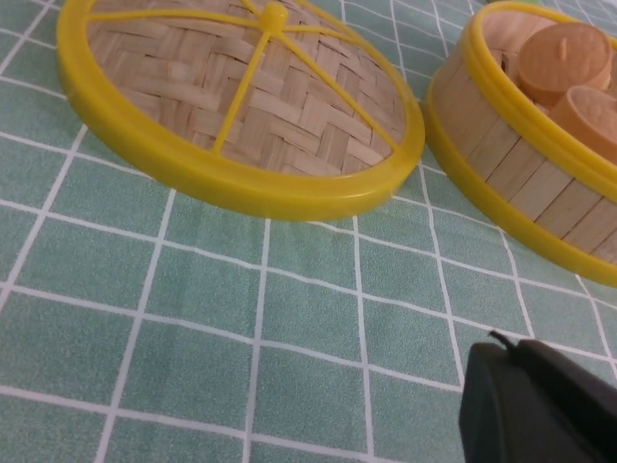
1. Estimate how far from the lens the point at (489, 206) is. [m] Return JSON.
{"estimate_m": 0.352}
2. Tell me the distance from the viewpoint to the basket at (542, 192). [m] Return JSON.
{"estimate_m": 0.330}
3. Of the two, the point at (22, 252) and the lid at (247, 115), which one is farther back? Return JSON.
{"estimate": "lid at (247, 115)"}
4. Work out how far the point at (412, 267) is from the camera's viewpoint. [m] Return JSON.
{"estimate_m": 0.297}
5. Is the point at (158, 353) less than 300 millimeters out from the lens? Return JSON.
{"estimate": true}
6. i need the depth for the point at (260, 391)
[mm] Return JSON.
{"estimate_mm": 215}
